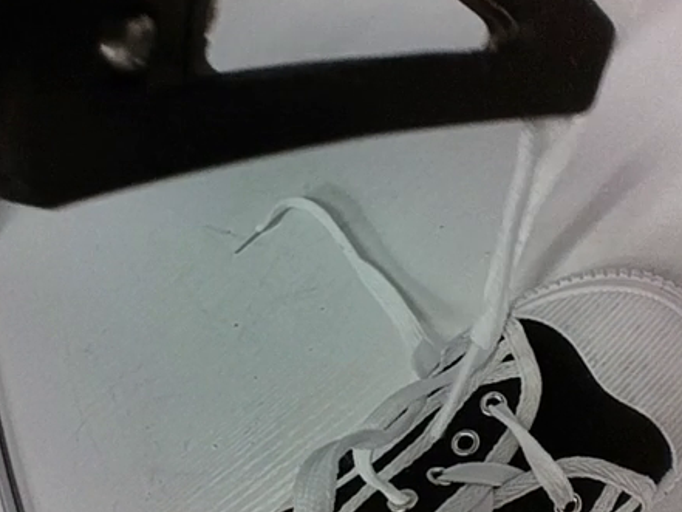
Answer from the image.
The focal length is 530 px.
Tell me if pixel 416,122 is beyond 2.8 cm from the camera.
yes
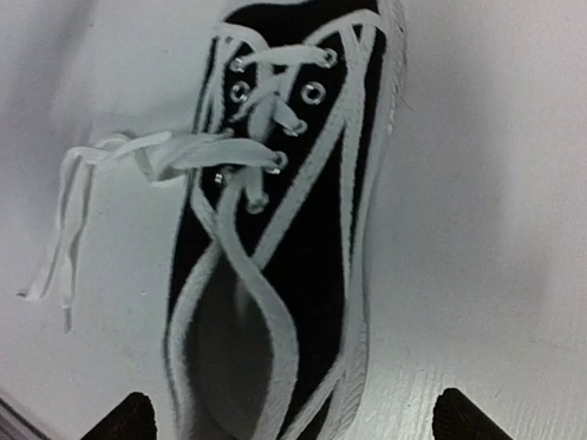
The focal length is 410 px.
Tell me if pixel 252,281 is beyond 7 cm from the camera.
yes
